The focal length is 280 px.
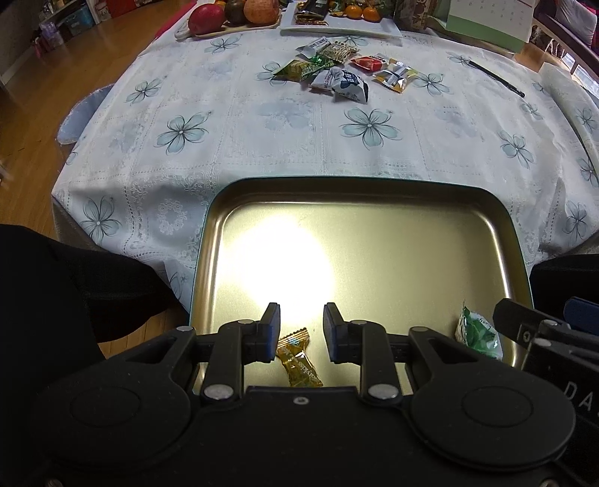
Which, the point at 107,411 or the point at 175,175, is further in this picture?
the point at 175,175

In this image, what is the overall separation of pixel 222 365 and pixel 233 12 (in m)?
0.68

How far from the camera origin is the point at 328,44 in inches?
15.86

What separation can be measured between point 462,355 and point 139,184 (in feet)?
1.21

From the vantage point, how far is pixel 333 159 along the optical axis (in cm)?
31.1

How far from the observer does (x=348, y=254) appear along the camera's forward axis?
25.9cm

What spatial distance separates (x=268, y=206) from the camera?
279mm

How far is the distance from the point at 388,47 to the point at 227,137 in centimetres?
38.1

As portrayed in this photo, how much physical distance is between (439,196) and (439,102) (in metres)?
0.21

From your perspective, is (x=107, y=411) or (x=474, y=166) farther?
(x=474, y=166)

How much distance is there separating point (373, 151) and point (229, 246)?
0.20 metres

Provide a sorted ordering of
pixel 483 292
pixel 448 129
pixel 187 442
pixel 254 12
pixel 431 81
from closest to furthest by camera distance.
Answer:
pixel 187 442, pixel 483 292, pixel 448 129, pixel 431 81, pixel 254 12

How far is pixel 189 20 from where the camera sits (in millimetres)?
422

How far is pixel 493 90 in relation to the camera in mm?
393

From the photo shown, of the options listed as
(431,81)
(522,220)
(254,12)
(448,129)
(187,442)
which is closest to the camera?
(187,442)

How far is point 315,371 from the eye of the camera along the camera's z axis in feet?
0.69

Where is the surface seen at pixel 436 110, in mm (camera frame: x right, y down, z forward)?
(203, -204, 354)

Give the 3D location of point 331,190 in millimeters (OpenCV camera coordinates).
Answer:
(28, -54, 273)

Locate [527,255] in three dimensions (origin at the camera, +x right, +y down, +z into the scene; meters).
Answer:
(0.269, 0.013, 0.255)

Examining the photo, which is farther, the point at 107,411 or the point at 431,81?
the point at 431,81

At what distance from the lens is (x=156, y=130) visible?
1.133 feet

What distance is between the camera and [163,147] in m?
0.33

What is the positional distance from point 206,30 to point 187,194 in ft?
1.43
